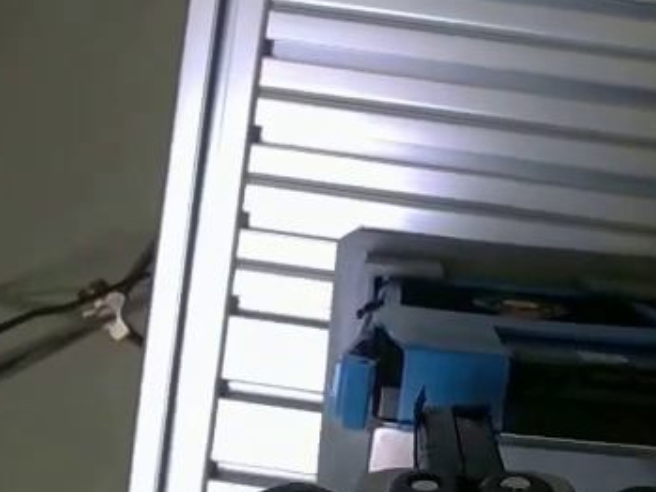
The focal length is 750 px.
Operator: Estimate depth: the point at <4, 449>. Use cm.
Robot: 122.8 centimeters
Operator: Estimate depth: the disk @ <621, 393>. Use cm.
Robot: 18.5 centimeters
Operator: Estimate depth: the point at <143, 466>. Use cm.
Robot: 36.0 centimeters
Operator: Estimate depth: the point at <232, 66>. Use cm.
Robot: 34.1 centimeters
